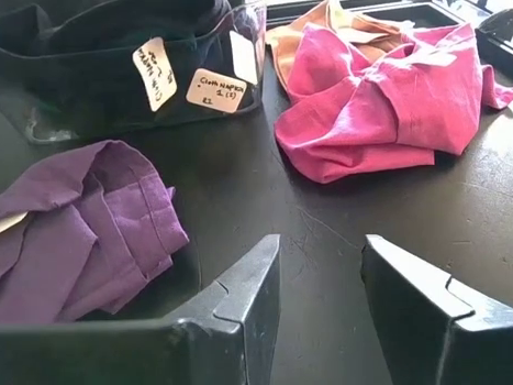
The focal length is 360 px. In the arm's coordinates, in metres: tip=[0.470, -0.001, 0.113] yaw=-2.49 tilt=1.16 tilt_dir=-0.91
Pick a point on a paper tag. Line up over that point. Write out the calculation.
Paper tag: at (216, 89)
Going straight down, the gripper lands at: (314, 378)
Gap right in the image ~ -0.082 m
Gap up in the image ~ 0.229 m
Image right, in the arm's axes = (cos(yaw), sin(yaw)) = (cos(-2.49), sin(-2.49)) = (-0.795, -0.606)
Image up, in the arm's axes = (-sin(yaw), cos(yaw)) = (0.606, -0.795)
Move = gap right * image right + gap up * image up = -0.082 * (-0.795, -0.606) + 0.229 * (0.606, -0.795) = (0.204, -0.132) m
Target = tip + move = (0.470, -0.001) + (0.204, -0.132) = (0.674, -0.133) m
Length of the move = sqrt(0.204**2 + (-0.132)**2) = 0.243 m
Already lined up (within 0.02 m)? 0.243 >= 0.02, so no
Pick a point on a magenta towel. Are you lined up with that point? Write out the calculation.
Magenta towel: at (396, 94)
Going straight down, the gripper lands at: (314, 378)
Gap right in the image ~ 0.066 m
Gap up in the image ~ 0.179 m
Image right, in the arm's axes = (cos(yaw), sin(yaw)) = (cos(-2.49), sin(-2.49)) = (-0.795, -0.606)
Image up, in the arm's axes = (-sin(yaw), cos(yaw)) = (0.606, -0.795)
Move = gap right * image right + gap up * image up = 0.066 * (-0.795, -0.606) + 0.179 * (0.606, -0.795) = (0.056, -0.182) m
Target = tip + move = (0.470, -0.001) + (0.056, -0.182) = (0.526, -0.183) m
Length of the move = sqrt(0.056**2 + (-0.182)**2) = 0.190 m
Lined up (within 0.02 m)? 0.190 >= 0.02, so no
